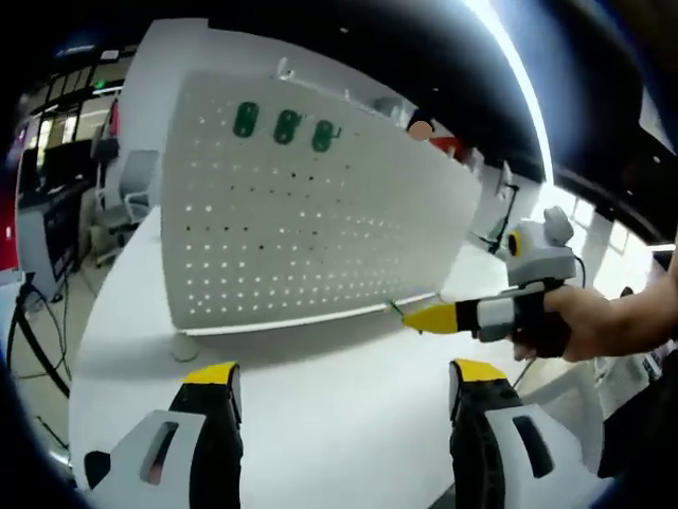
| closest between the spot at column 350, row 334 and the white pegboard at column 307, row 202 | The white pegboard at column 307, row 202 |
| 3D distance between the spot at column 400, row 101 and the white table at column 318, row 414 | 325.6 cm |
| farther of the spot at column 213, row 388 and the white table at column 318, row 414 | The white table at column 318, row 414 |
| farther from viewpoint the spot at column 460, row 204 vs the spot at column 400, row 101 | The spot at column 400, row 101 |
